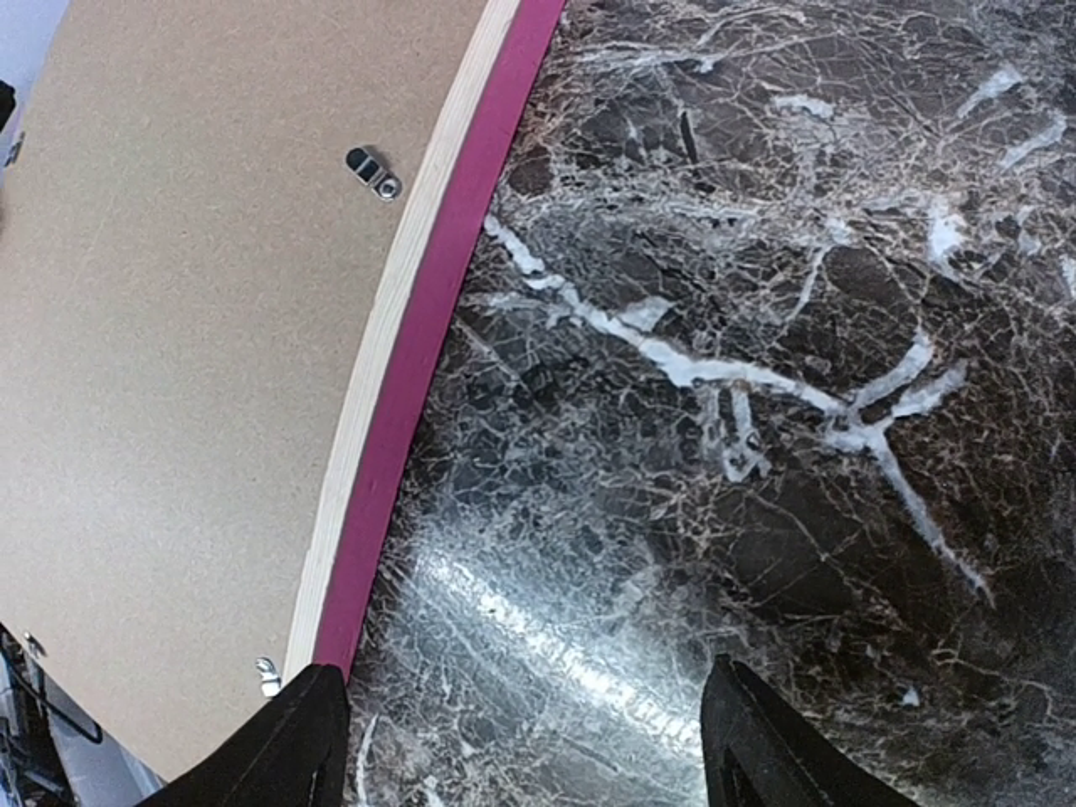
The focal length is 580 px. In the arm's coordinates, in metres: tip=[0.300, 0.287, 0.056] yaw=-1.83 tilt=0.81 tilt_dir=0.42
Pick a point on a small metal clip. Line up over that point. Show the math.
Small metal clip: at (375, 177)
Spot straight below the gripper: (628, 641)
Error right in the image ≈ -0.069 m
Error up in the image ≈ 0.134 m
Image right, in the arm's axes = (cos(yaw), sin(yaw)) = (cos(-1.83), sin(-1.83)) = (-0.256, -0.967)
Image up, in the arm's axes = (-sin(yaw), cos(yaw)) = (0.967, -0.256)
Move = error right · image right + error up · image up = -0.069 · (-0.256, -0.967) + 0.134 · (0.967, -0.256) = (0.147, 0.032) m
New position = tip + move = (0.300, 0.287) + (0.147, 0.032) = (0.447, 0.319) m
Distance to move = √(0.147² + 0.032²) = 0.150 m
Lined up before moving (within 0.02 m)? 0.150 ≥ 0.02, so no
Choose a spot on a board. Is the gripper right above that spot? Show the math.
Board: at (210, 290)
Spot straight below the gripper: (628, 641)
Error right in the image ≈ -0.139 m
Error up in the image ≈ 0.108 m
Image right, in the arm's axes = (cos(yaw), sin(yaw)) = (cos(-1.83), sin(-1.83)) = (-0.256, -0.967)
Image up, in the arm's axes = (-sin(yaw), cos(yaw)) = (0.967, -0.256)
Move = error right · image right + error up · image up = -0.139 · (-0.256, -0.967) + 0.108 · (0.967, -0.256) = (0.140, 0.107) m
New position = tip + move = (0.300, 0.287) + (0.140, 0.107) = (0.440, 0.394) m
Distance to move = √(0.140² + 0.107²) = 0.176 m
Lined up (within 0.02 m)? 0.176 ≥ 0.02, so no
